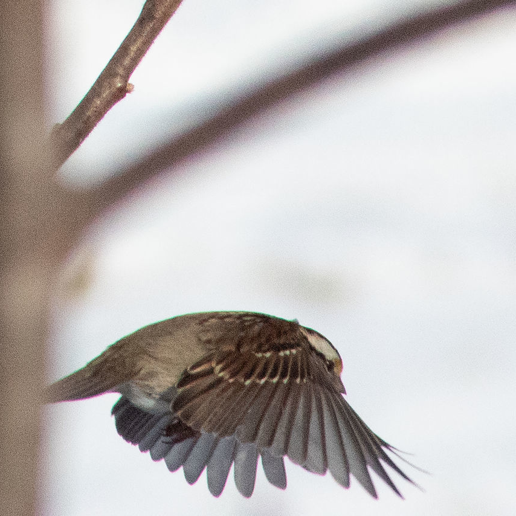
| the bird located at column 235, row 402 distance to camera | 52 centimeters |
